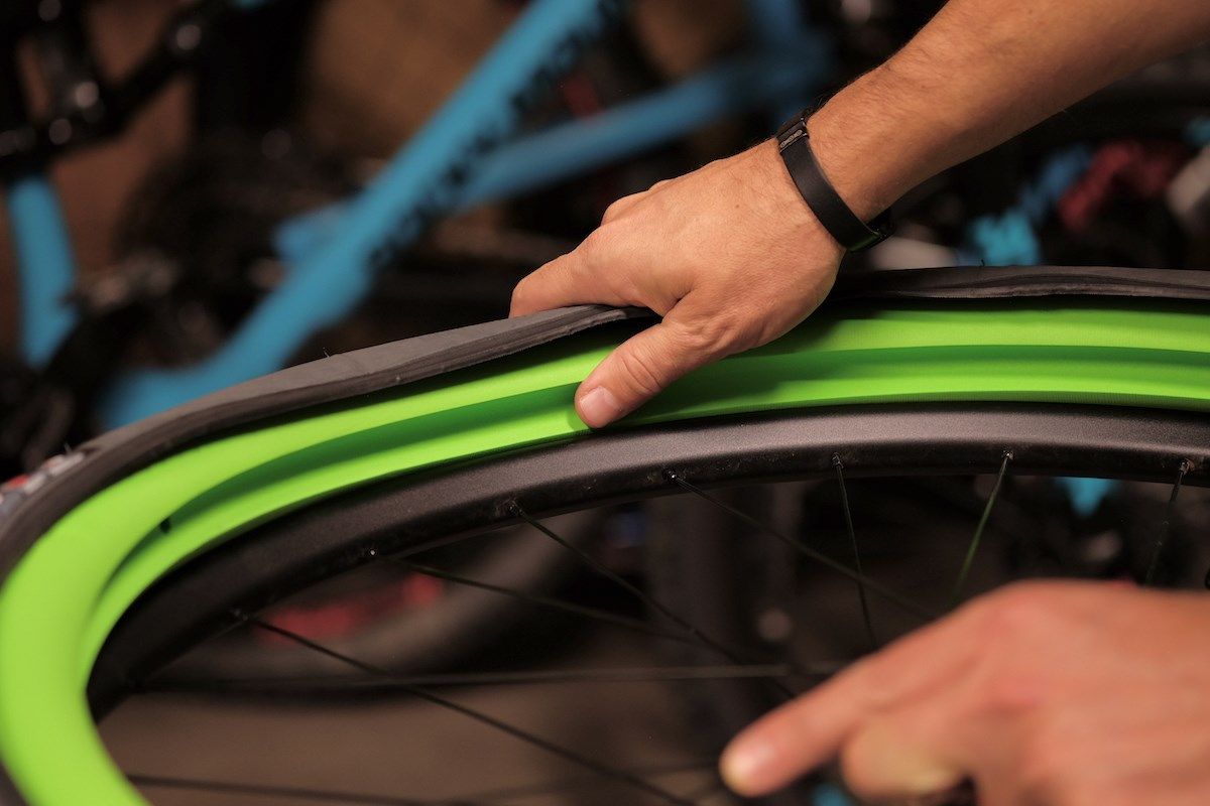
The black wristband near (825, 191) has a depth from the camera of 62.1cm.
